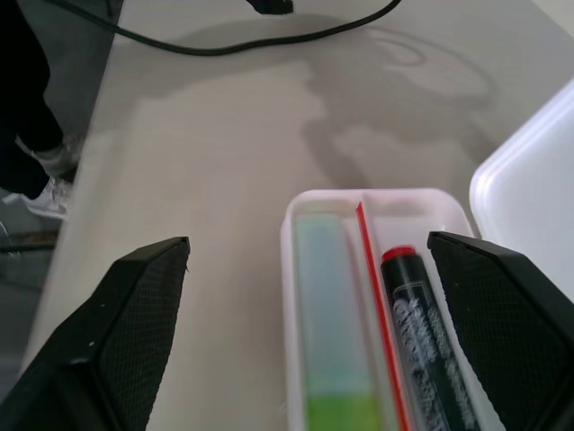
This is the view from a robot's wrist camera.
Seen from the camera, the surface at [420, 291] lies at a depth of 15.6 cm.
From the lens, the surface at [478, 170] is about 16.5 cm away.
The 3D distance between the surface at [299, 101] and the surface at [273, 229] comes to 10.1 cm.
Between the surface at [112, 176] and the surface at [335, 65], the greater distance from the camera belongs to the surface at [335, 65].
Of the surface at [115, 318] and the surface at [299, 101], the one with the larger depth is the surface at [299, 101].
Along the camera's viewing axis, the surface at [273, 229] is 17.6 cm out.
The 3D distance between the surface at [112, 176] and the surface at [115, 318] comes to 15.4 cm.
